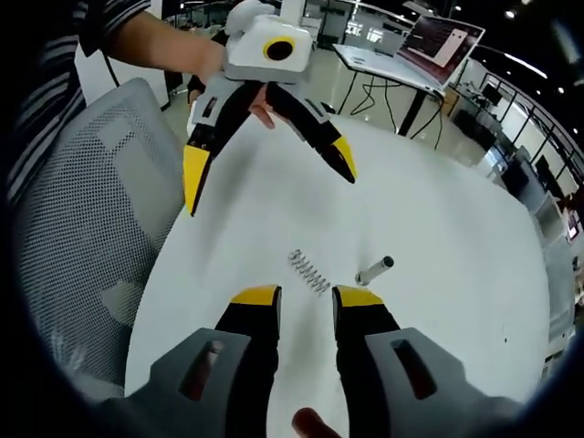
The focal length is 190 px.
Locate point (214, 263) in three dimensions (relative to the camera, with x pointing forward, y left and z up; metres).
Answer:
(0.182, 0.089, -0.056)

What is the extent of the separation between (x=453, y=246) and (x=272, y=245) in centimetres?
30.2

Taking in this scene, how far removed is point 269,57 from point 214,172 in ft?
0.64

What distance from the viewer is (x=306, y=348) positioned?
14.6 cm

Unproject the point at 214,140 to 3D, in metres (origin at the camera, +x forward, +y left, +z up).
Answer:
(0.117, 0.059, 0.047)

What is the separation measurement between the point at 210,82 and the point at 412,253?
0.30m

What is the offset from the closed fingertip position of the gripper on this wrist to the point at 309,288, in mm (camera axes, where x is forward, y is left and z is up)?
(60, -5, -19)

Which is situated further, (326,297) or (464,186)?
(464,186)

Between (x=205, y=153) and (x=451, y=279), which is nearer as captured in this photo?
(x=205, y=153)

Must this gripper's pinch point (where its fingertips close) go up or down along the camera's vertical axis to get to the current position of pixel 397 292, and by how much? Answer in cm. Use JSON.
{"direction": "down", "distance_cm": 3.8}

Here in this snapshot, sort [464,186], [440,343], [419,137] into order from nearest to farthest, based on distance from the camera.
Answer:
[440,343], [464,186], [419,137]

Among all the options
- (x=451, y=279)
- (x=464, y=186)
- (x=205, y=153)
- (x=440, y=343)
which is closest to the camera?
(x=205, y=153)

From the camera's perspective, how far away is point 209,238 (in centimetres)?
19.7

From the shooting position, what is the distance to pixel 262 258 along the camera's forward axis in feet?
0.64

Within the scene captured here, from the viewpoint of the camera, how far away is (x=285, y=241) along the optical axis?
0.701ft

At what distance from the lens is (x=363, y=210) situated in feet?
0.86

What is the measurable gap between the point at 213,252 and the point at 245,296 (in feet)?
0.38

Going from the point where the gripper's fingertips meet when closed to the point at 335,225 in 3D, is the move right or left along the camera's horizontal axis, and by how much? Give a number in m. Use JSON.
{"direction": "right", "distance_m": 0.039}

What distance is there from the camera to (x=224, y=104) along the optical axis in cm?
11.8

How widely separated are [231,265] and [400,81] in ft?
1.59

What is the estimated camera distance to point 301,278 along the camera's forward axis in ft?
0.62

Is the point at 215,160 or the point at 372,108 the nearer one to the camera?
the point at 215,160

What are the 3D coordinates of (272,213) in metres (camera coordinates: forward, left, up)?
(0.234, 0.034, -0.005)

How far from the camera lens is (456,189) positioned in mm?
360

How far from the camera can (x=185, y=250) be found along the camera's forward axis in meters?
0.18

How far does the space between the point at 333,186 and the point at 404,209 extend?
12.4 cm

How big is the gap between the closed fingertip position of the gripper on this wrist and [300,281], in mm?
64
